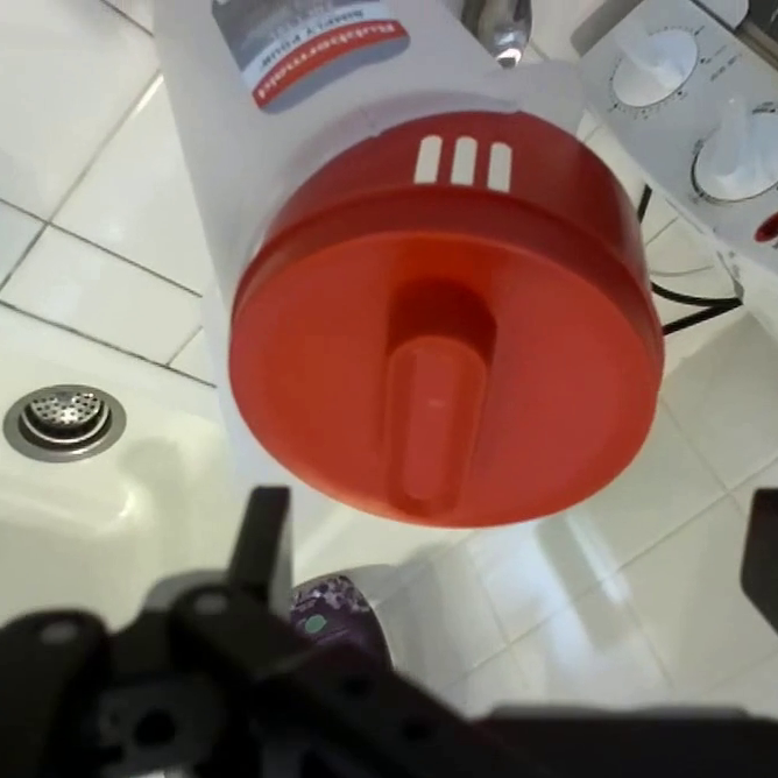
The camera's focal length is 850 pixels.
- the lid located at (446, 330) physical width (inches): 4
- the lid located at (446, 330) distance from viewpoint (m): 0.21
